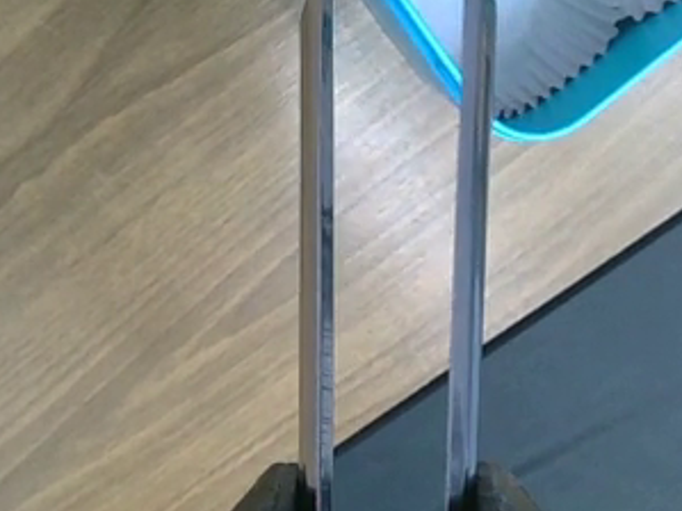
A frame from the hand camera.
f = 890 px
Point (x=183, y=361) from point (x=153, y=122), distance, in meters? Digits only.
Answer: 0.078
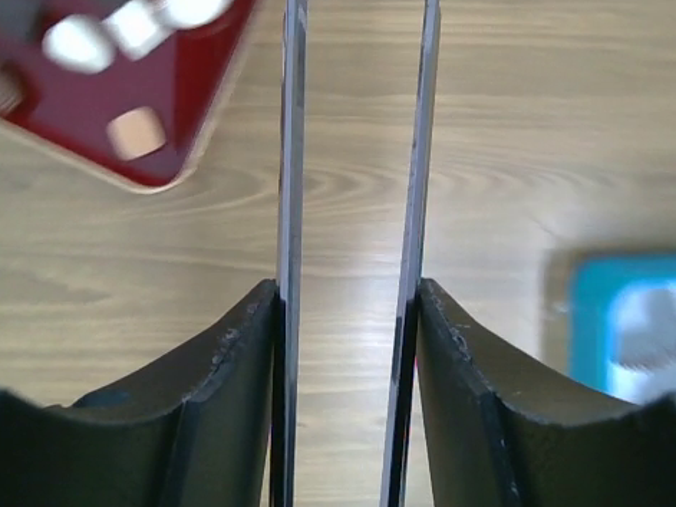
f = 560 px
Point (x=104, y=16) from point (x=343, y=354), distance, in meters? Digits only.
Answer: 0.266
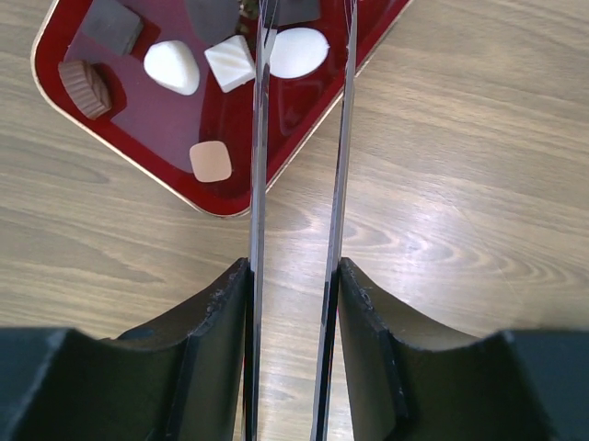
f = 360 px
Point (x=554, y=262) from point (x=153, y=275), distance, in meters? Digits only.
Answer: 0.318
